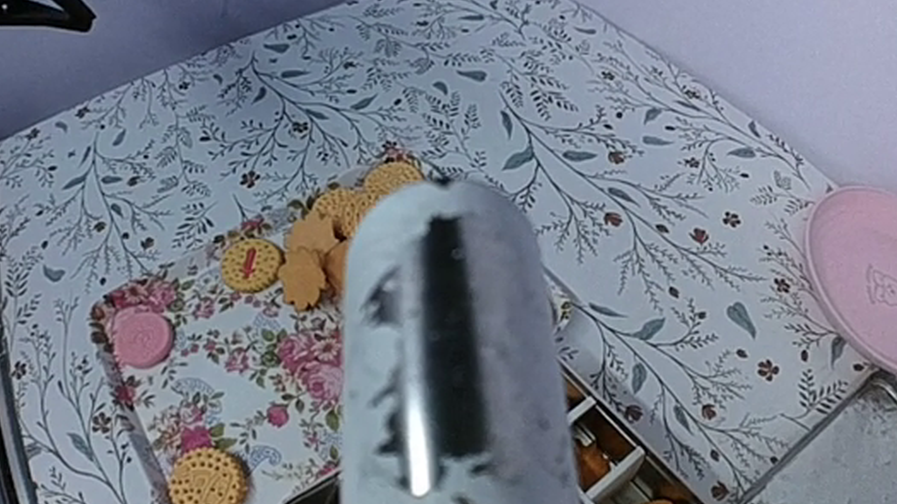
**In image coordinates, must the golden cookie @ (207, 487) move up or down to reach the floral tray @ (248, 385)? Answer in JSON.**
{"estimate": "up"}

**From the camera's view, does the floral tray @ (248, 385) sit left or right of the gripper? Answer in JSON.**
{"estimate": "left"}

**Which way should the gripper move sideways to line up with the golden cookie @ (207, 487), left or right? Answer in JSON.**
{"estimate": "left"}

